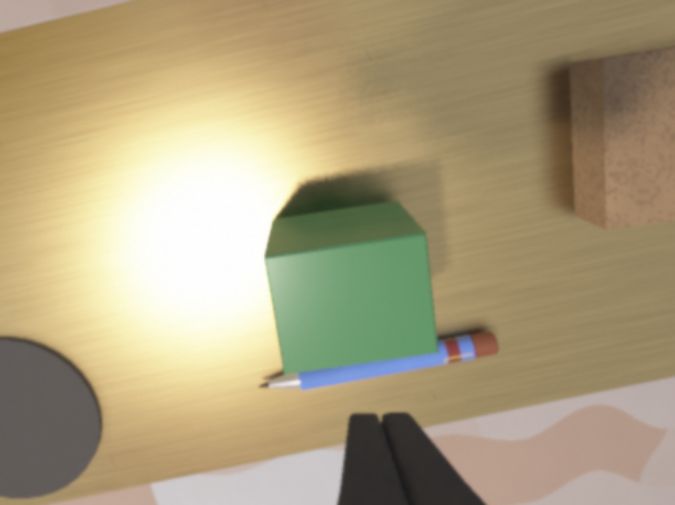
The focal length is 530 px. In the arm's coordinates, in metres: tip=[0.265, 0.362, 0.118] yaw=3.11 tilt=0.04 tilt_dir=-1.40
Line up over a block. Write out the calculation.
Block: pixel (350, 287)
Where the gripper would land: (345, 277)
Gap right in the picture: about 0.002 m
Gap up in the picture: about -0.004 m
Picture right, in the arm's axes = (cos(yaw), sin(yaw)) = (cos(3.11), sin(3.11)) = (-1.000, 0.032)
Picture up, in the arm's axes = (-sin(yaw), cos(yaw)) = (-0.032, -1.000)
Move = gap right * picture right + gap up * picture up = 0.002 * (-1.000, 0.032) + (-0.004) * (-0.032, -1.000) = (-0.002, 0.004) m
Goal = tip + move = (0.265, 0.362) + (-0.002, 0.004) = (0.263, 0.366) m
Length of the move = sqrt((-0.002)^2 + 0.004^2) = 0.004 m
Lined up before moving (within 0.02 m)? 0.004 < 0.02, so yes
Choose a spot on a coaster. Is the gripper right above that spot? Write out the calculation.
Coaster: pixel (10, 417)
Where the gripper would land: (345, 277)
Gap right in the picture: about -0.183 m
Gap up in the picture: about -0.105 m
Picture right, in the arm's axes = (cos(yaw), sin(yaw)) = (cos(3.11), sin(3.11)) = (-1.000, 0.032)
Picture up, in the arm's axes = (-sin(yaw), cos(yaw)) = (-0.032, -1.000)
Move = gap right * picture right + gap up * picture up = -0.183 * (-1.000, 0.032) + (-0.105) * (-0.032, -1.000) = (0.186, 0.099) m
Goal = tip + move = (0.265, 0.362) + (0.186, 0.099) = (0.451, 0.461) m
Length of the move = sqrt(0.186^2 + 0.099^2) = 0.211 m
Lined up (within 0.02 m)? 0.211 >= 0.02, so no
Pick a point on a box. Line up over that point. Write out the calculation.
Box: pixel (660, 134)
Where the gripper would land: (345, 277)
Gap right in the picture: about 0.143 m
Gap up in the picture: about 0.055 m
Picture right, in the arm's axes = (cos(yaw), sin(yaw)) = (cos(3.11), sin(3.11)) = (-1.000, 0.032)
Picture up, in the arm's axes = (-sin(yaw), cos(yaw)) = (-0.032, -1.000)
Move = gap right * picture right + gap up * picture up = 0.143 * (-1.000, 0.032) + 0.055 * (-0.032, -1.000) = (-0.145, -0.050) m
Goal = tip + move = (0.265, 0.362) + (-0.145, -0.050) = (0.120, 0.312) m
Length of the move = sqrt((-0.145)^2 + (-0.050)^2) = 0.153 m
Lined up before moving (within 0.02 m)? 0.153 >= 0.02, so no
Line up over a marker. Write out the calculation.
Marker: pixel (447, 354)
Where the gripper would land: (345, 277)
Gap right in the picture: about 0.060 m
Gap up in the picture: about -0.063 m
Picture right, in the arm's axes = (cos(yaw), sin(yaw)) = (cos(3.11), sin(3.11)) = (-1.000, 0.032)
Picture up, in the arm's axes = (-sin(yaw), cos(yaw)) = (-0.032, -1.000)
Move = gap right * picture right + gap up * picture up = 0.060 * (-1.000, 0.032) + (-0.063) * (-0.032, -1.000) = (-0.058, 0.065) m
Goal = tip + move = (0.265, 0.362) + (-0.058, 0.065) = (0.207, 0.427) m
Length of the move = sqrt((-0.058)^2 + 0.065^2) = 0.087 m
Lined up before moving (within 0.02 m)? 0.087 >= 0.02, so no
